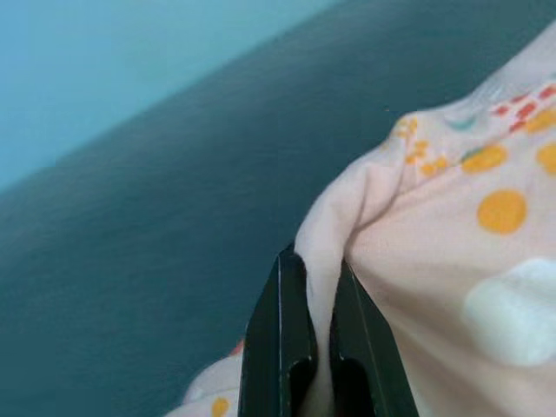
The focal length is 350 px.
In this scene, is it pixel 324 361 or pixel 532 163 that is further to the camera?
pixel 532 163

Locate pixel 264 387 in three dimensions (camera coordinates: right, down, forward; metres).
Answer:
(-0.002, 0.031, 0.060)

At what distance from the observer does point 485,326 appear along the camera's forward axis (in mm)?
90

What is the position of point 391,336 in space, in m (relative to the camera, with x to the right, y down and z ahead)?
(0.023, 0.027, 0.071)

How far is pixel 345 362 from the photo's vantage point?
2.60 inches

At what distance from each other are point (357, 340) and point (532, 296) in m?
0.06

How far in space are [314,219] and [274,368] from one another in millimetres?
35

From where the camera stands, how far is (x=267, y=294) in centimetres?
7.5

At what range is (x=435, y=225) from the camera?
0.332ft

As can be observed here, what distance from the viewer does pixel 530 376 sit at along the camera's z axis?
86mm

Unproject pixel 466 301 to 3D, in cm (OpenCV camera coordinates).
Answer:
(4.8, 2.5, 9.0)

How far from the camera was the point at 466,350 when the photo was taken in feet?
0.29

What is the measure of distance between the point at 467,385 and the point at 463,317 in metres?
0.02

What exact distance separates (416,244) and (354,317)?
36 millimetres

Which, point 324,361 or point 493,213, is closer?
point 324,361

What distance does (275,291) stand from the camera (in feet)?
0.25

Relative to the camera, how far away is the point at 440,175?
0.11m

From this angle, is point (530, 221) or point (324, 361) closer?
point (324, 361)

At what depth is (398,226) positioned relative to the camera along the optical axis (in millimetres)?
102

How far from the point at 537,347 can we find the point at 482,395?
0.063 feet
